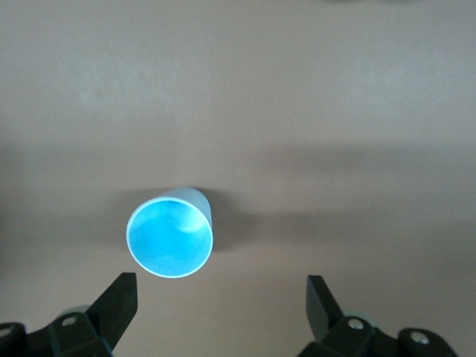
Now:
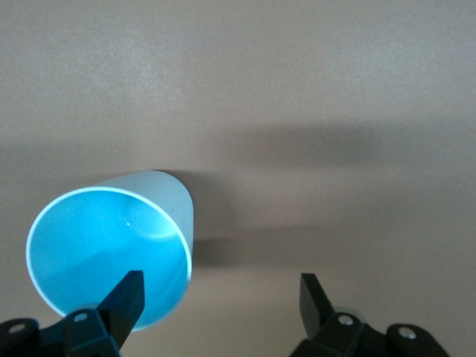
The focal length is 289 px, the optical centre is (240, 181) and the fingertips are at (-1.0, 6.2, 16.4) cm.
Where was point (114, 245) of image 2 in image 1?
[157, 235]
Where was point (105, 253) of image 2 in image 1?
[150, 241]
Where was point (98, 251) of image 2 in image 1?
[146, 240]
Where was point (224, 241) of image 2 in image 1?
[238, 232]
